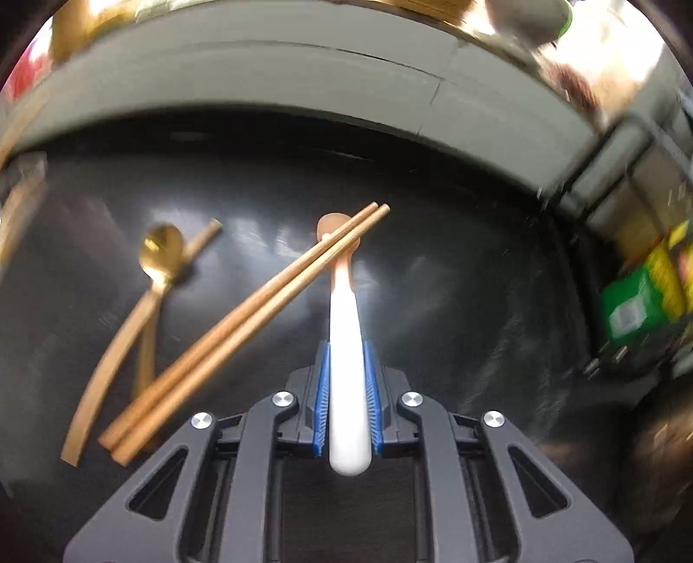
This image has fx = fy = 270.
the surface at 147,166 range from camera: 20.5 cm
farther target (the surface at 453,382, the surface at 263,121): the surface at 263,121
range to the surface at 396,83: 19.6 cm
